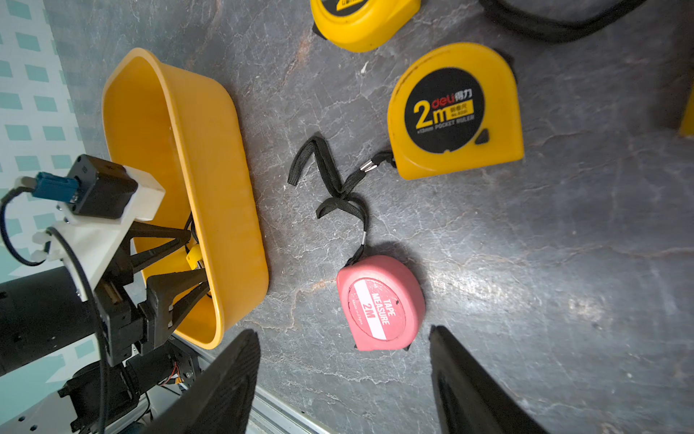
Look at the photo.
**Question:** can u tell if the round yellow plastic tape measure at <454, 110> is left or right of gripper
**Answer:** right

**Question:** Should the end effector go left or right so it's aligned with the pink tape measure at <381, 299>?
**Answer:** right

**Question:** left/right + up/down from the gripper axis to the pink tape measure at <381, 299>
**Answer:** right 2.6 cm / down 3.4 cm

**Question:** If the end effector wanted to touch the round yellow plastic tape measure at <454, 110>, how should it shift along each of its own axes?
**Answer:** right 5.1 cm / up 7.6 cm / forward 5.7 cm

